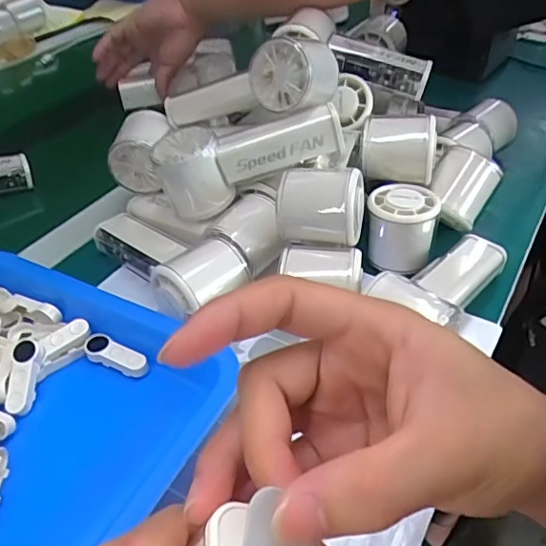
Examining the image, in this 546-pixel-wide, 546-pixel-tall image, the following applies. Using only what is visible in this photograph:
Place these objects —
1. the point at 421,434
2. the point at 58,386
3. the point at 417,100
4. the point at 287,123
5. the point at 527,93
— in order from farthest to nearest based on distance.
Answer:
the point at 527,93 → the point at 417,100 → the point at 287,123 → the point at 58,386 → the point at 421,434

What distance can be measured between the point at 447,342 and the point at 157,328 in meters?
0.24

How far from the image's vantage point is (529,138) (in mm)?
635

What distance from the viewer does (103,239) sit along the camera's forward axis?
18.31 inches

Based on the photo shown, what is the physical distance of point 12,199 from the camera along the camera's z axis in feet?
1.88

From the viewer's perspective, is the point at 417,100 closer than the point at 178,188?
No

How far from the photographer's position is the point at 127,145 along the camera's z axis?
46.3 cm

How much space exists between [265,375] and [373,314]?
41mm

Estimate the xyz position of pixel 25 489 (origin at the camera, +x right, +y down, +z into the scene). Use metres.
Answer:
(-0.147, 0.128, 0.318)

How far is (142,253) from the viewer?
431mm

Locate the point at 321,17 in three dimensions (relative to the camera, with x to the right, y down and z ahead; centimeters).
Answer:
(4.7, -24.7, 52.0)

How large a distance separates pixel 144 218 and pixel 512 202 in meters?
0.36

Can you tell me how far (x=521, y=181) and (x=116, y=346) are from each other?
44.5cm

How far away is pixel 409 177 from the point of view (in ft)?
1.48

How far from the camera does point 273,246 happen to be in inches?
16.52

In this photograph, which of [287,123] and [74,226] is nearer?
[287,123]

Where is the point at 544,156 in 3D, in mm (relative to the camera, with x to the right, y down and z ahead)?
(323, -139, 640)

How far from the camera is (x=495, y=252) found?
435 mm

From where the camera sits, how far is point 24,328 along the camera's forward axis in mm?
407

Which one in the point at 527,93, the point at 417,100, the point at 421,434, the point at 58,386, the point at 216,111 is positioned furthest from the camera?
the point at 527,93

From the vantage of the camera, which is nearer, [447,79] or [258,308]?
[258,308]

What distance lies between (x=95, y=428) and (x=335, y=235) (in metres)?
0.21

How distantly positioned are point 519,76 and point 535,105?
0.04 metres
